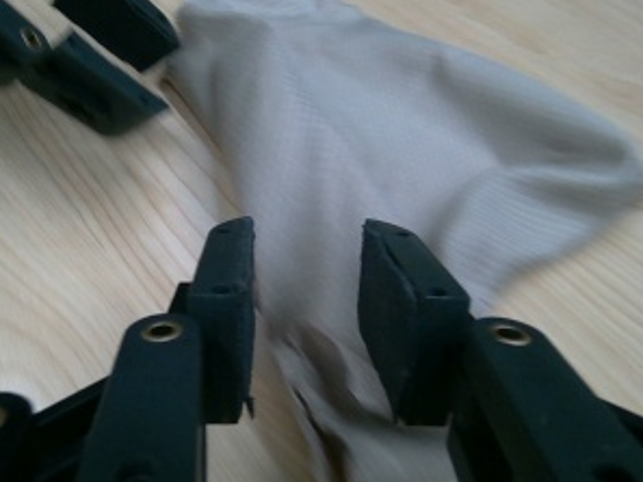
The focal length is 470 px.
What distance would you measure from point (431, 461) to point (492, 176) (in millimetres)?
124

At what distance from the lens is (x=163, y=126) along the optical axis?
0.185 m

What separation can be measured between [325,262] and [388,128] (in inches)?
3.51

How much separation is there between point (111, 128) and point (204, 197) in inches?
1.64

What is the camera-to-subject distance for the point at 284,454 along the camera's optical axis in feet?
0.424

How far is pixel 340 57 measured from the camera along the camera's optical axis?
0.720 ft

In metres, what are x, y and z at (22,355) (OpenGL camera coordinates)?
(-0.087, -0.034, -0.128)

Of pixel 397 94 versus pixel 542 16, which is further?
pixel 542 16

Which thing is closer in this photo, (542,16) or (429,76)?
(429,76)

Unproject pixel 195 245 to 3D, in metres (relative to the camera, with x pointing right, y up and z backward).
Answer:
(-0.044, -0.001, -0.159)

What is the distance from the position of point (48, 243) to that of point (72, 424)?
112 mm

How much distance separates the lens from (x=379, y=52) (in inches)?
8.68

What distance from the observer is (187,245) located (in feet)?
0.521

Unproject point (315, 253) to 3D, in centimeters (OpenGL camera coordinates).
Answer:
(-0.2, -0.4, -13.6)

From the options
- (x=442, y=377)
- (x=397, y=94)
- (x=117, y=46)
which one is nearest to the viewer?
(x=442, y=377)

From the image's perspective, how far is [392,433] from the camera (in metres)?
0.107

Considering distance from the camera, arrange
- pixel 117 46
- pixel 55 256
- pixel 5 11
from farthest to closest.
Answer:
pixel 117 46 > pixel 55 256 > pixel 5 11

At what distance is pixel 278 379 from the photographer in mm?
135

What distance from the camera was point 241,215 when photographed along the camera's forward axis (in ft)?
0.558

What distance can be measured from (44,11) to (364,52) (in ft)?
0.502

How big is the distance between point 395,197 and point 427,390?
0.116 meters

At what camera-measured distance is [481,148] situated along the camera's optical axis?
0.205m

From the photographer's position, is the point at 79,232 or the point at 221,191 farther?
the point at 221,191
